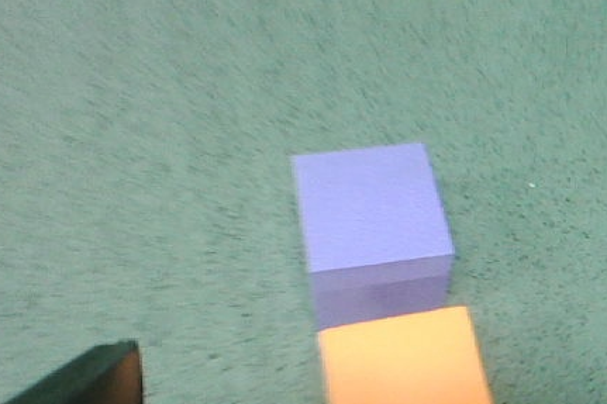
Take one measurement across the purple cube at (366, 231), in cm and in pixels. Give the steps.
Real size: about 6.0 cm
Opposite edges: (304, 243), (444, 218)
Size in the image = sqrt((444 - 304)^2 + (243 - 218)^2) = 142 px
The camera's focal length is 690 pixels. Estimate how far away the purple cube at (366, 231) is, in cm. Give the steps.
Depth = focal length * real size / size in the image = 690 * 6.0 / 142 = 29.2 cm
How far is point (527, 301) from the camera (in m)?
0.340
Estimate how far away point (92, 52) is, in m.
0.422
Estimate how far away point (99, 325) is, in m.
0.324
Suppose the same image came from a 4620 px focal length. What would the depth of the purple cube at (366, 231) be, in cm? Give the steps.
Depth = focal length * real size / size in the image = 4620 * 6.0 / 142 = 195.2 cm
